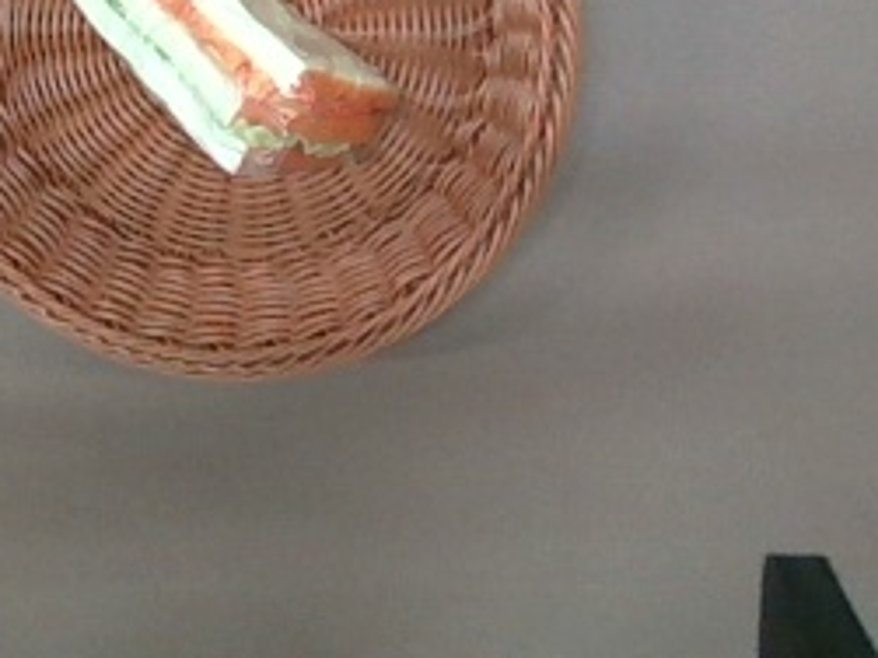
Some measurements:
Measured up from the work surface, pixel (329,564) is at 0 millimeters.
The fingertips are 457 millimeters off the work surface.
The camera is 606 millimeters above the work surface.
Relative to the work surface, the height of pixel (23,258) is 42 millimeters.
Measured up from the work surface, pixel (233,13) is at 102 millimeters.
